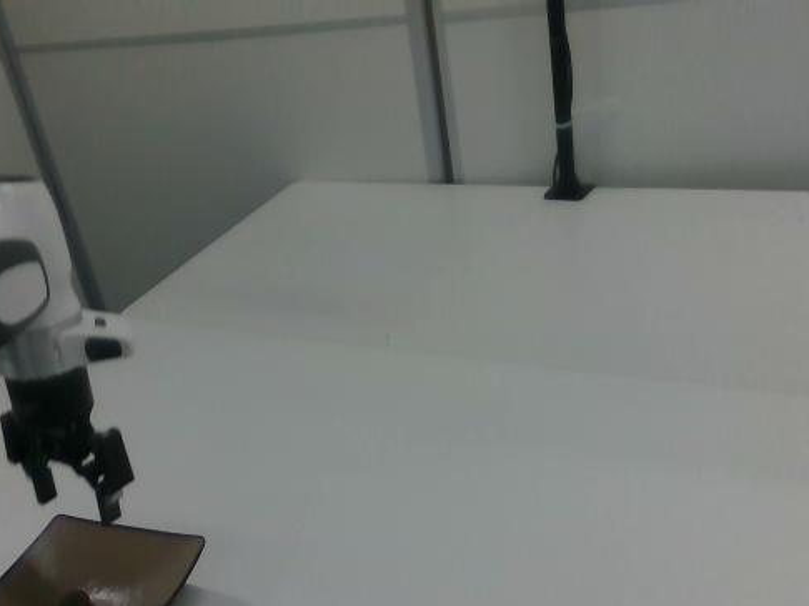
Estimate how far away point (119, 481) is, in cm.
97.4
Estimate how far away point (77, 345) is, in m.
0.925
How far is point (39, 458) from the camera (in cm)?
101.1
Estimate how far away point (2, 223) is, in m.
0.841
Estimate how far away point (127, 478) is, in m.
0.980
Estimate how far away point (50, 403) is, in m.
0.941
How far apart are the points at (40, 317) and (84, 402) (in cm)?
10.2
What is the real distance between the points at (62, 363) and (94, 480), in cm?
12.3
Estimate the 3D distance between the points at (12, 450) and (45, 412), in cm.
11.4
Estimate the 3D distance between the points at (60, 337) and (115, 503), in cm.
18.2
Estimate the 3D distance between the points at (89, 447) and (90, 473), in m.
0.027
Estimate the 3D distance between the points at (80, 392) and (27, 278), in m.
0.153
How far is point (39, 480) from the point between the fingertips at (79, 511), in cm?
5.3
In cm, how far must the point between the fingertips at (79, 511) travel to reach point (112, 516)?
5.8
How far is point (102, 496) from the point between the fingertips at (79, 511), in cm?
6.1
